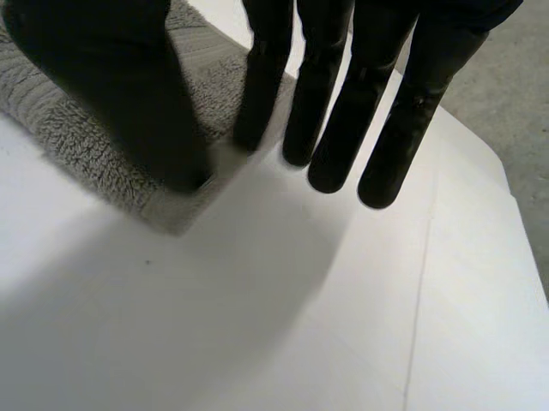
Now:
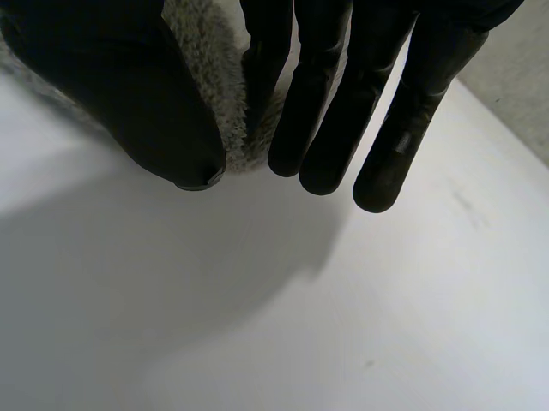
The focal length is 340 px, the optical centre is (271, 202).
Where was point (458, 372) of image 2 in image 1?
[276, 272]
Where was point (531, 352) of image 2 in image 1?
[378, 254]
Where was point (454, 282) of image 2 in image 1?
[292, 197]
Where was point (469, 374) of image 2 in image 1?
[292, 273]
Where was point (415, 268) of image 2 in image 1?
[243, 185]
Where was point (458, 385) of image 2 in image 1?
[273, 282]
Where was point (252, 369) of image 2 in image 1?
out of view
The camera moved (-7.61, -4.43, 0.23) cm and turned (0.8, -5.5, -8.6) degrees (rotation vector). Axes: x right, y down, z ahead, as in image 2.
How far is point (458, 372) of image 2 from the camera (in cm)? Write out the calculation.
In image 1: (276, 272)
Lens distortion: small
With the camera's turn undone = (276, 272) rotated by (-0.8, 5.5, 8.6) degrees = (298, 280)
Disparity in x = 298 - 458 = -160 px
Pixels from centre = 298 - 271 = 27 px
Depth = (focal length × move right - pixels from centre × move ahead) / disparity = (340 × (-7.61) - 27 × 0.23) / (-160) = (-2587.4 - 6.21) / (-160) = -2593.61 / (-160) = 16.2 cm
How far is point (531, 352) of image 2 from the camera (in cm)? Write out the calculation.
In image 1: (378, 254)
Lens distortion: small
With the camera's turn undone = (378, 254) rotated by (-0.8, 5.5, 8.6) degrees = (405, 279)
Disparity in x = 405 - 531 = -126 px
Pixels from centre = 405 - 271 = 134 px
Depth = (focal length × move right - pixels from centre × move ahead) / disparity = (340 × (-7.61) - 134 × 0.23) / (-126) = (-2587.4 - 30.82) / (-126) = -2618.22 / (-126) = 20.8 cm
